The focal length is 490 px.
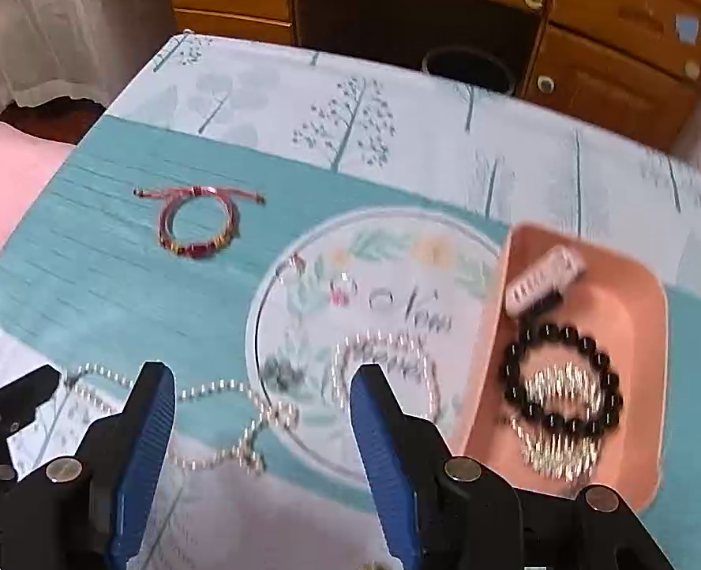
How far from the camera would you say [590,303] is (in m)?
0.33

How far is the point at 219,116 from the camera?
40.4 cm

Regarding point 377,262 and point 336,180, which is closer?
point 377,262

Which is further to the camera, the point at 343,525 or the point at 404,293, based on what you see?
the point at 404,293

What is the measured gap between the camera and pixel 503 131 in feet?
1.34

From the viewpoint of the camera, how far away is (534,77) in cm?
82.9

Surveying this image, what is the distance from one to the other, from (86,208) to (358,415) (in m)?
0.33

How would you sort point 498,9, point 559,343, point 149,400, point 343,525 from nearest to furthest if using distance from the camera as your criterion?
1. point 149,400
2. point 343,525
3. point 559,343
4. point 498,9

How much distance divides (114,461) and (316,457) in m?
0.21

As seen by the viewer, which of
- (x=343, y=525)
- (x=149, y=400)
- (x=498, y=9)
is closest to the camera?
(x=149, y=400)

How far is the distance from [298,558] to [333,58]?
1.429 ft

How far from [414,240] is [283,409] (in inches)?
5.91

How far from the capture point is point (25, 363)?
28.3cm

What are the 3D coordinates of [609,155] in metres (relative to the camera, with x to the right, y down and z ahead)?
(0.251, -0.116, 0.403)

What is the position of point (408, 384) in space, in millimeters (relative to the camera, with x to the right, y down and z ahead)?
(37, 61, 294)

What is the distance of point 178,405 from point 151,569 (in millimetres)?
105

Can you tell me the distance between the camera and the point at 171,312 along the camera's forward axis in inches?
12.22

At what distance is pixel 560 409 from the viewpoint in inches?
10.95

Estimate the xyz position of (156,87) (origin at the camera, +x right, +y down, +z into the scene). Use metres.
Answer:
(-0.188, -0.198, 0.426)

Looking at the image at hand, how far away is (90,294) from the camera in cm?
31.2

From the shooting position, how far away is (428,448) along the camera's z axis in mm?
91

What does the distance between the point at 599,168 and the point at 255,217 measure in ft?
1.01

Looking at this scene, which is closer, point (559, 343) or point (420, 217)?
point (559, 343)
